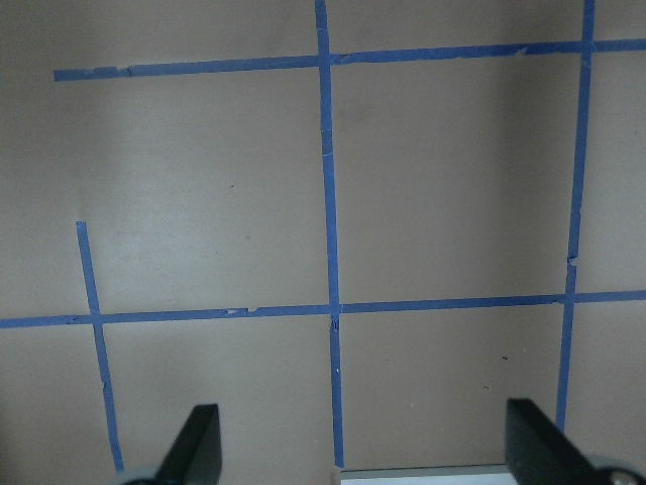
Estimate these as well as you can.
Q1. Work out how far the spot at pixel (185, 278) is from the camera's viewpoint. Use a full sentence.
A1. Relative to the camera, the spot at pixel (185, 278) sits at a depth of 47.6 cm.

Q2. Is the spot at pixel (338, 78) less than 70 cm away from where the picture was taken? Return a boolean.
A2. True

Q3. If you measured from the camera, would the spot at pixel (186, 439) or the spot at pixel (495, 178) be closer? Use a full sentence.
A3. From the camera's viewpoint, the closer of the spot at pixel (186, 439) and the spot at pixel (495, 178) is the spot at pixel (186, 439).

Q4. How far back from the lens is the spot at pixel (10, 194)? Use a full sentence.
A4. The z-distance from the camera to the spot at pixel (10, 194) is 45.9 cm.

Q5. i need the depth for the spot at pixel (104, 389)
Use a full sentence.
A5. The distance from the camera to the spot at pixel (104, 389) is 50.4 cm.

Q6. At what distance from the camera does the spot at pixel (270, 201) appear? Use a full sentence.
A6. Seen from the camera, the spot at pixel (270, 201) lies at a depth of 45.8 cm.

